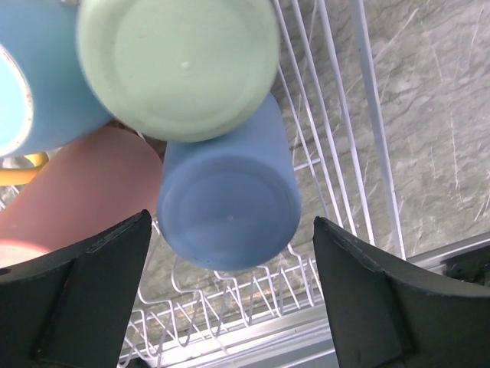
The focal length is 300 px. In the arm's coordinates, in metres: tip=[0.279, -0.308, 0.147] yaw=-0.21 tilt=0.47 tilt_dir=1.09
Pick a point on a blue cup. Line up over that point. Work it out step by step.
Blue cup: at (228, 212)
Where the gripper would land: (232, 221)
Gap right in the image ~ -0.003 m
Gap up in the image ~ 0.018 m
Image right, in the arm's axes = (cos(yaw), sin(yaw)) = (cos(-0.21), sin(-0.21)) = (0.978, -0.208)
Image up, in the arm's axes = (-sin(yaw), cos(yaw)) = (0.208, 0.978)
Move = gap right * image right + gap up * image up = -0.003 * (0.978, -0.208) + 0.018 * (0.208, 0.978) = (0.001, 0.018) m
New position = tip + move = (0.279, -0.308) + (0.001, 0.018) = (0.280, -0.290) m
Distance to move = sqrt(0.001**2 + 0.018**2) = 0.018 m
Lined up to begin with (within 0.02 m)? 0.018 < 0.02, so yes
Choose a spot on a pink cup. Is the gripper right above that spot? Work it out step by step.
Pink cup: at (101, 179)
Where the gripper would land: (232, 221)
Gap right in the image ~ -0.072 m
Gap up in the image ~ 0.008 m
Image right, in the arm's axes = (cos(yaw), sin(yaw)) = (cos(-0.21), sin(-0.21)) = (0.978, -0.208)
Image up, in the arm's axes = (-sin(yaw), cos(yaw)) = (0.208, 0.978)
Move = gap right * image right + gap up * image up = -0.072 * (0.978, -0.208) + 0.008 * (0.208, 0.978) = (-0.069, 0.023) m
New position = tip + move = (0.279, -0.308) + (-0.069, 0.023) = (0.210, -0.285) m
Distance to move = sqrt((-0.069)**2 + 0.023**2) = 0.073 m
Lined up (within 0.02 m)? 0.073 >= 0.02, so no
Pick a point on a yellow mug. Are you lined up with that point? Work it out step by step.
Yellow mug: at (23, 175)
Where the gripper would land: (232, 221)
Gap right in the image ~ -0.132 m
Gap up in the image ~ 0.001 m
Image right, in the arm's axes = (cos(yaw), sin(yaw)) = (cos(-0.21), sin(-0.21)) = (0.978, -0.208)
Image up, in the arm's axes = (-sin(yaw), cos(yaw)) = (0.208, 0.978)
Move = gap right * image right + gap up * image up = -0.132 * (0.978, -0.208) + 0.001 * (0.208, 0.978) = (-0.129, 0.028) m
New position = tip + move = (0.279, -0.308) + (-0.129, 0.028) = (0.150, -0.280) m
Distance to move = sqrt((-0.129)**2 + 0.028**2) = 0.132 m
Lined up (within 0.02 m)? 0.132 >= 0.02, so no
